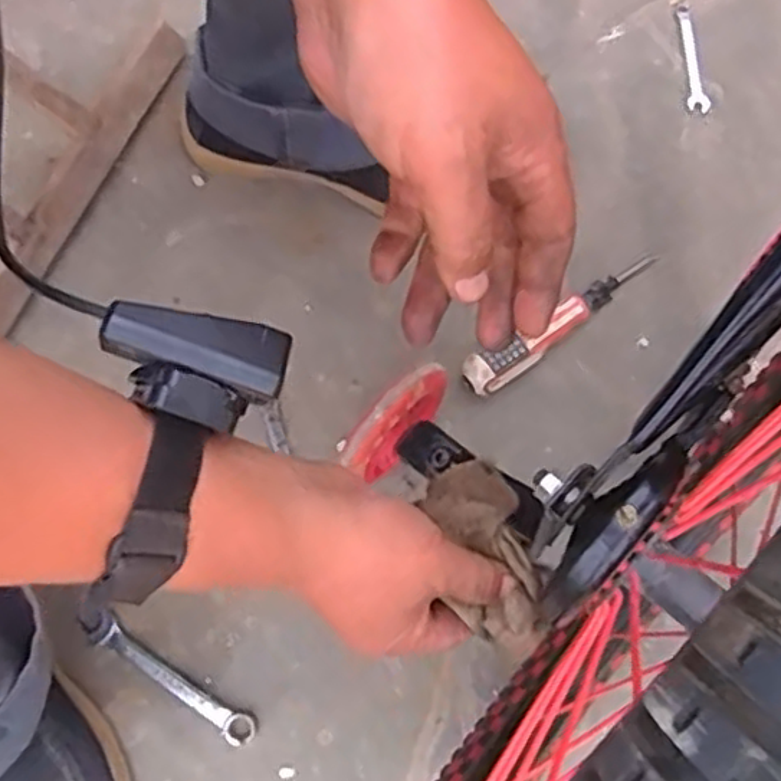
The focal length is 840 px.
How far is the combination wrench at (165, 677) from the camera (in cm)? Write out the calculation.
Edge pixels: (81, 610), (252, 737)
Physical span across the view ≈ 15.4 cm
Apparent span = √((252 - 81)² + (737 - 610)²) = 213 px
Depth = focal length · physical span / apparent span = 840 · 15.4 / 213 = 60.7 cm
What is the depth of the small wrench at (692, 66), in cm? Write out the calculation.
Edge pixels: (676, 7), (702, 115)
Physical span across the view ≈ 9.5 cm
Apparent span = √((702 - 676)² + (115 - 7)²) = 111 px
Depth = focal length · physical span / apparent span = 840 · 9.5 / 111 = 71.9 cm
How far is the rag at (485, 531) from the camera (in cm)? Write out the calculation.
Edge pixels: (464, 461), (518, 657)
Physical span across the view ≈ 10.3 cm
Apparent span = √((518 - 464)² + (657 - 461)²) = 203 px
Depth = focal length · physical span / apparent span = 840 · 10.3 / 203 = 42.6 cm
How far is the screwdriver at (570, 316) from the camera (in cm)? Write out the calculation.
Edge pixels: (462, 374), (656, 259)
Physical span across the view ≈ 17.5 cm
Apparent span = √((656 - 462)² + (374 - 259)²) = 226 px
Depth = focal length · physical span / apparent span = 840 · 17.5 / 226 = 65.0 cm
